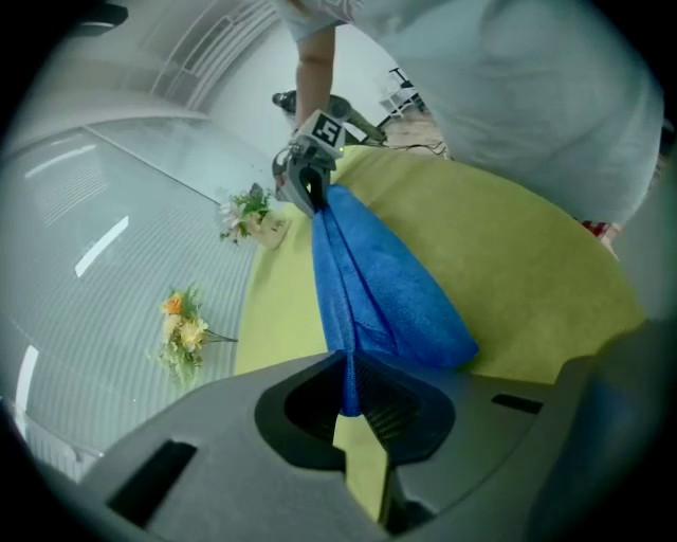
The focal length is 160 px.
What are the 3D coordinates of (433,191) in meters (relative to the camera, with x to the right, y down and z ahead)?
(0.088, -0.079, 0.138)

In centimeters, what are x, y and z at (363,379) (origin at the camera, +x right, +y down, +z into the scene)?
(1.3, 7.4, 9.6)

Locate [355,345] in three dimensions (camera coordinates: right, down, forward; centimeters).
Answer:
(0.9, 5.9, 11.9)

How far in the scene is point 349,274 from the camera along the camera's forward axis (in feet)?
0.49

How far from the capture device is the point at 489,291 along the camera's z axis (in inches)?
3.06

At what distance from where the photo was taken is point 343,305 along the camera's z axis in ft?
0.44

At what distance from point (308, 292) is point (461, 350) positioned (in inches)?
7.54

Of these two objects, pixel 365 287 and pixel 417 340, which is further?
pixel 365 287

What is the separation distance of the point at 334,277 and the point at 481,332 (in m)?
0.12

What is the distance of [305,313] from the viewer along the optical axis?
209 mm

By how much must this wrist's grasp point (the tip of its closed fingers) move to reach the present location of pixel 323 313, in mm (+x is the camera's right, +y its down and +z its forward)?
(-28, -13, 36)

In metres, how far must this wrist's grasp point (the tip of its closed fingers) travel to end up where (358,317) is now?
0.02

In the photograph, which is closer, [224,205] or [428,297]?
[428,297]

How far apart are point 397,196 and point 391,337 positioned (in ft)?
0.50

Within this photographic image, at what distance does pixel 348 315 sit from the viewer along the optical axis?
0.425 feet

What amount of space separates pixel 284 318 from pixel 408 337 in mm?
206

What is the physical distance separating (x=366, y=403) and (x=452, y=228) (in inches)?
5.74

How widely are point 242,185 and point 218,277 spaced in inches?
37.14

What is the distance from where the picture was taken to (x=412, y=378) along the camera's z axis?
0.219ft

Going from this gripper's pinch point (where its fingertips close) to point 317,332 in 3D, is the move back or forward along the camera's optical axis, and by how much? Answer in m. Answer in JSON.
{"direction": "forward", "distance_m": 0.065}

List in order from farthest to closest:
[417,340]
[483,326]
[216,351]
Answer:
[216,351] > [417,340] > [483,326]

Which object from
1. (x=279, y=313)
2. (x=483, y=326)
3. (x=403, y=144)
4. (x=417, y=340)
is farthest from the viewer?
(x=403, y=144)

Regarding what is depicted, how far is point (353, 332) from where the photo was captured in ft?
0.41

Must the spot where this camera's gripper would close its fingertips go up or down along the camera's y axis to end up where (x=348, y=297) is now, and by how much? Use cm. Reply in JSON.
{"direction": "up", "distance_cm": 3.0}

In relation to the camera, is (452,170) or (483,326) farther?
(452,170)

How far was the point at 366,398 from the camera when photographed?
0.301ft

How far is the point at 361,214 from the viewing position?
157 millimetres
